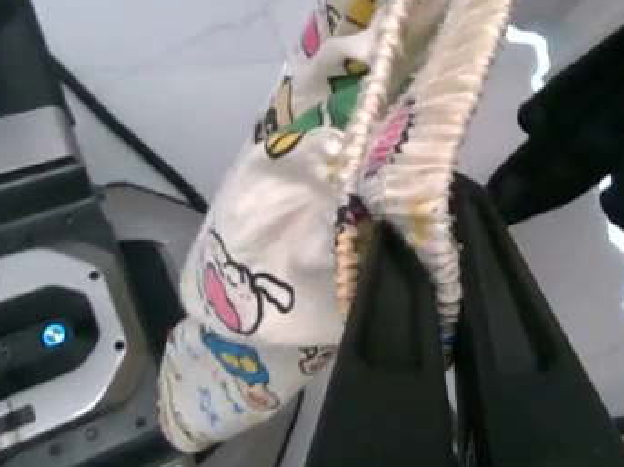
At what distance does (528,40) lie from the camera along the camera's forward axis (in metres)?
1.47

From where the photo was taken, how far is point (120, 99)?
109.6 centimetres

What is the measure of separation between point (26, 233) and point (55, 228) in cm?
2.2

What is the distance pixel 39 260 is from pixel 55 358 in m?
0.08

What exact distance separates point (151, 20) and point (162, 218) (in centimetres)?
56.3

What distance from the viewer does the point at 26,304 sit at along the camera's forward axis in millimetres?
487

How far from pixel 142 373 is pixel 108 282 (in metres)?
0.08

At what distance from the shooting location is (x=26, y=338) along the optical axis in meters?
0.49

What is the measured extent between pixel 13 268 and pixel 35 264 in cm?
1.5

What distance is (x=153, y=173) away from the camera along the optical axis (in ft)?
3.49

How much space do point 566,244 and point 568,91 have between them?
580 millimetres

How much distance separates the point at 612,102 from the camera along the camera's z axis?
2.102 ft

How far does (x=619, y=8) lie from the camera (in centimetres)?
137.3

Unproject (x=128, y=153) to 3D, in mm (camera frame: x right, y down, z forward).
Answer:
(-317, -142, 1064)

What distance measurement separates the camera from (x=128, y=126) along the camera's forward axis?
108.5 centimetres

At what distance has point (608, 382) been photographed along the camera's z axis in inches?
45.84

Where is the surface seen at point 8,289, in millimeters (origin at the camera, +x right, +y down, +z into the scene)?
(-232, 42, 482)

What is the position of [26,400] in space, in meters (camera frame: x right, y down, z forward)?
(-0.209, 0.123, 0.465)
